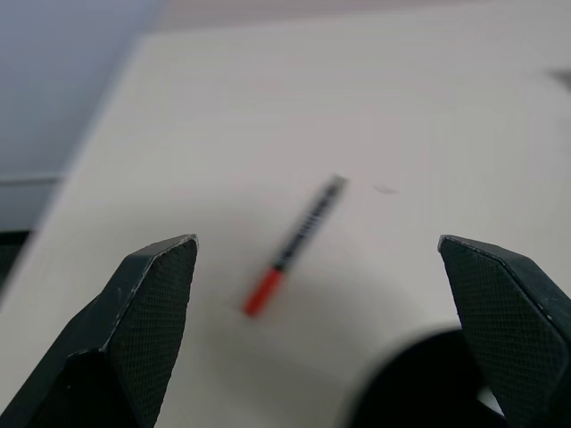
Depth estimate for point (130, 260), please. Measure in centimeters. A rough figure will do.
8 centimeters
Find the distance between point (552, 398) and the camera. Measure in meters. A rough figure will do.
0.06 meters
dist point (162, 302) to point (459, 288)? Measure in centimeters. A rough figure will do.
7 centimeters
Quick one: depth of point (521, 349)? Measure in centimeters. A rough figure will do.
7 centimeters
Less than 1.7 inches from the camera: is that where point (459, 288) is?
No
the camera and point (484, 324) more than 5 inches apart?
No
